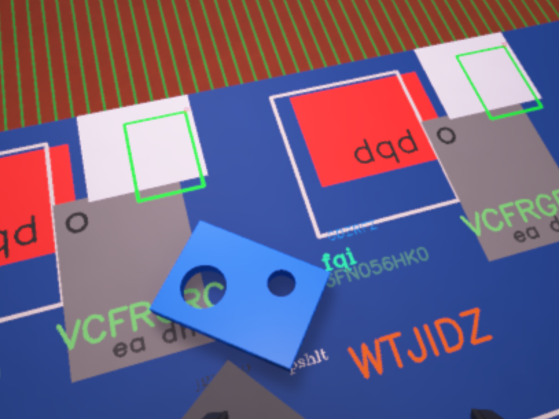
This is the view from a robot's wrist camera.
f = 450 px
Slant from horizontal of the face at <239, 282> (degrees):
0
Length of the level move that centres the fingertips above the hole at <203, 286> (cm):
9.6
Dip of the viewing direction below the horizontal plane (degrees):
62
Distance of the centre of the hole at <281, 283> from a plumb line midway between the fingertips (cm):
7.6
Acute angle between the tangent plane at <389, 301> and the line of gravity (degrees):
90
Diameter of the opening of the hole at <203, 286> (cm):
2.5
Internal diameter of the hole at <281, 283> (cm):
1.6
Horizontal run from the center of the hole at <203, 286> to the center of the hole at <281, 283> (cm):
4.2
